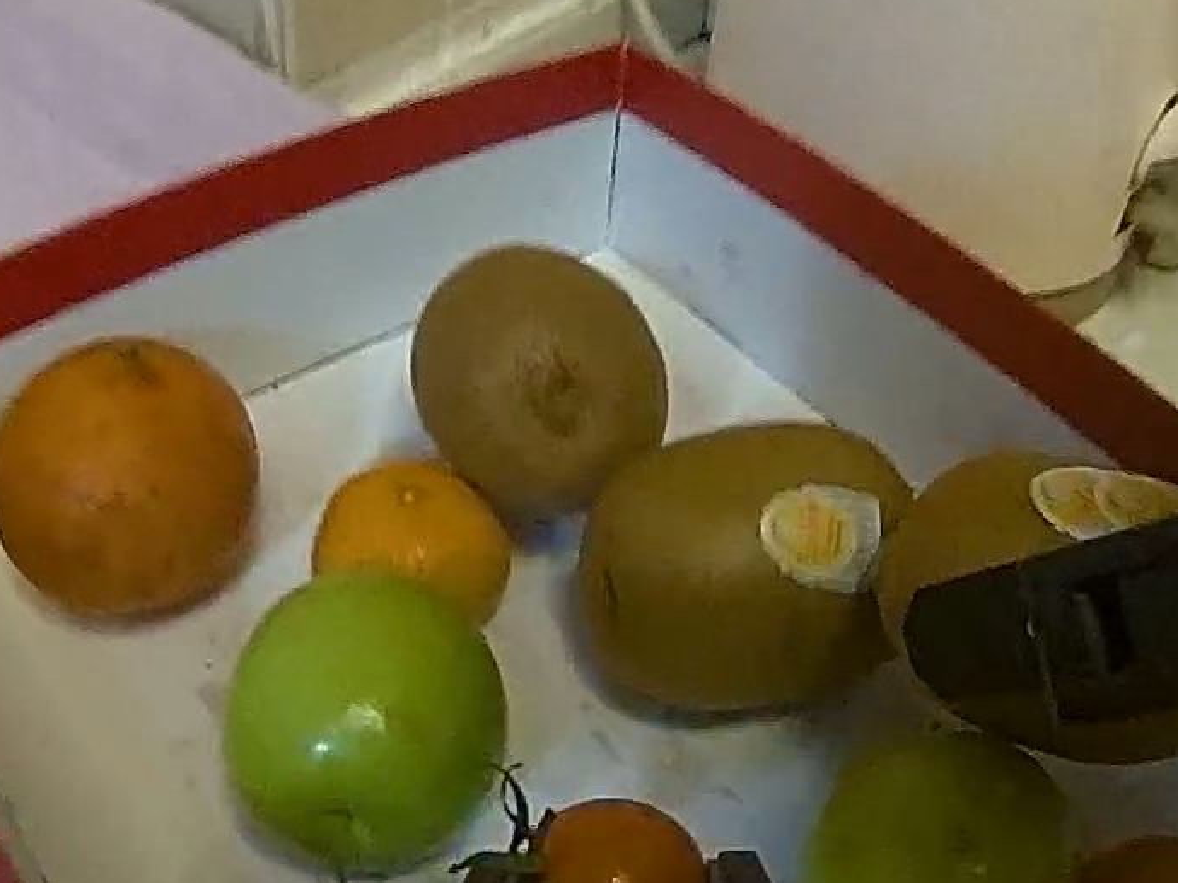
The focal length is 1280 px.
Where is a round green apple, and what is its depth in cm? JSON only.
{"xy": [364, 702], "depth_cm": 20.1}
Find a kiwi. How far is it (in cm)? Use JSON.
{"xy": [535, 364], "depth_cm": 24.6}
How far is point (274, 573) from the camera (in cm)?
26.8
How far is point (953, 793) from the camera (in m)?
0.20
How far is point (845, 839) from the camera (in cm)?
20.1
